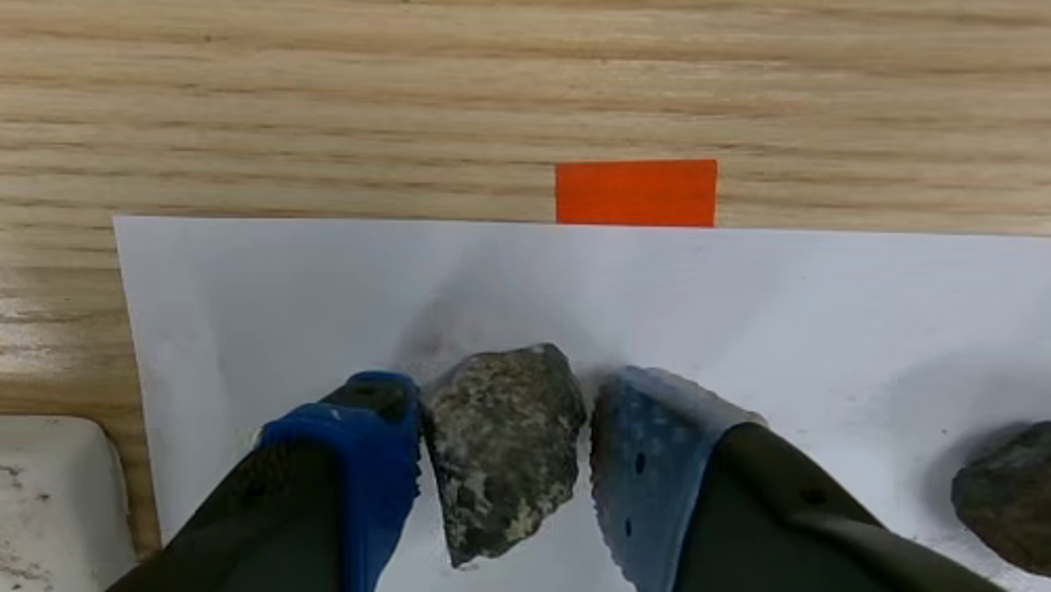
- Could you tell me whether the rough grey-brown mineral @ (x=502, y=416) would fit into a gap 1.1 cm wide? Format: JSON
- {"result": false}
